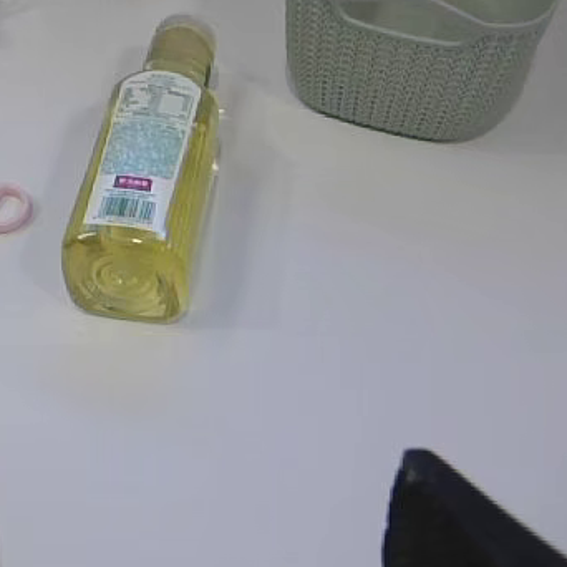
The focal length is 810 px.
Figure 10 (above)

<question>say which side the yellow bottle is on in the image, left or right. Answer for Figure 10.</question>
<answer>Left</answer>
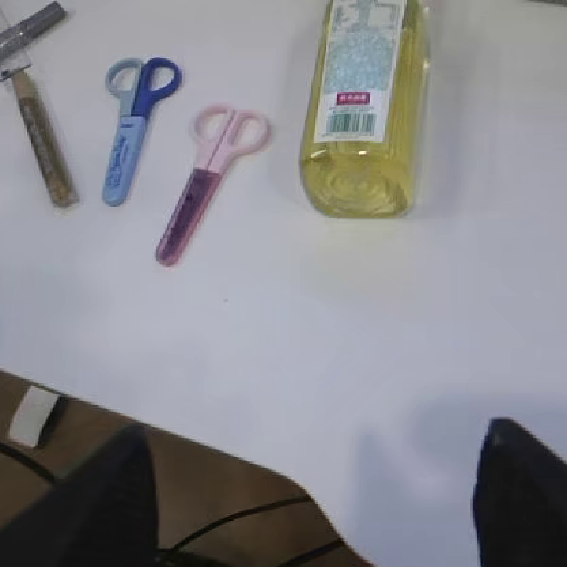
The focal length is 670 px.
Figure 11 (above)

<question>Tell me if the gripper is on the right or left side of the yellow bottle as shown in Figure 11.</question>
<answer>Left</answer>
